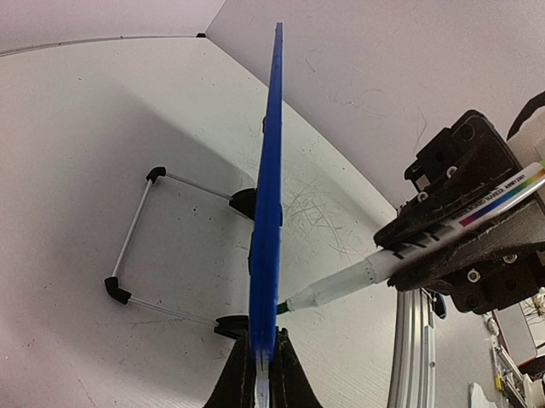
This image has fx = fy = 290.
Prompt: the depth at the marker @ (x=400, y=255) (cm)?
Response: 8.3 centimeters.

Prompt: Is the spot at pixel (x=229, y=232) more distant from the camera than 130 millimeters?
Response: Yes.

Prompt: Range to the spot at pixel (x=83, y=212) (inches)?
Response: 9.1 inches.

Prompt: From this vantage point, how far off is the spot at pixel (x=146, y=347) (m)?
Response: 0.196 meters.

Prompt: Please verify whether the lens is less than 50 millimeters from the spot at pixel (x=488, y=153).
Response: No.

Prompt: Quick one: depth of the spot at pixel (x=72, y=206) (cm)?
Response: 22.7 centimeters.

